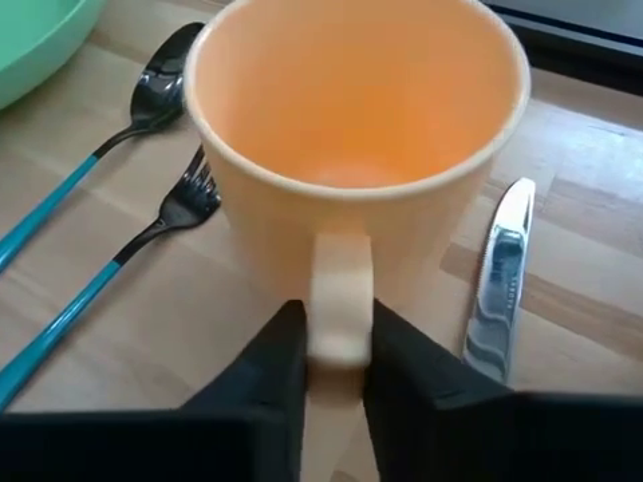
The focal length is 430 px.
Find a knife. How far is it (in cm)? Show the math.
Position in the image: (498, 279)
Opposite edges: (479, 275), (522, 282)
Apparent size = √((522 - 479)² + (282 - 275)²) = 44 px
Real size ≈ 1.6 cm
Depth = focal length · real size / apparent size = 430 · 1.6 / 44 = 15.6 cm
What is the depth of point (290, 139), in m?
0.155
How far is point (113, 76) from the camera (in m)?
0.260
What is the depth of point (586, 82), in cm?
21.9
